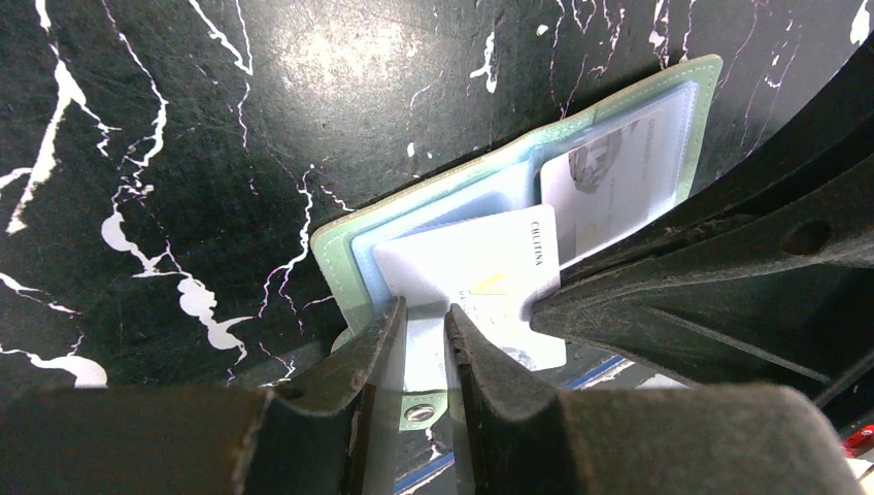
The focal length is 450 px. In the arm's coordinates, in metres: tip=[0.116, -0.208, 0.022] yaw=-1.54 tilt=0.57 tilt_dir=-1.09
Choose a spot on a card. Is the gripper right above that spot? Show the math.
Card: pixel (477, 263)
Going straight down, the gripper lands at: (422, 304)
Error right in the image ≈ 0.016 m
Error up in the image ≈ 0.015 m
Image right, in the arm's axes = (cos(yaw), sin(yaw)) = (cos(-1.54), sin(-1.54)) = (0.031, -1.000)
Image up, in the arm's axes = (-sin(yaw), cos(yaw)) = (1.000, 0.031)
Move = error right · image right + error up · image up = 0.016 · (0.031, -1.000) + 0.015 · (1.000, 0.031) = (0.015, -0.016) m
New position = tip + move = (0.116, -0.208) + (0.015, -0.016) = (0.131, -0.224) m
Length of the move = √(0.015² + (-0.016)²) = 0.022 m
Lined up (within 0.02 m)? 0.022 ≥ 0.02, so no
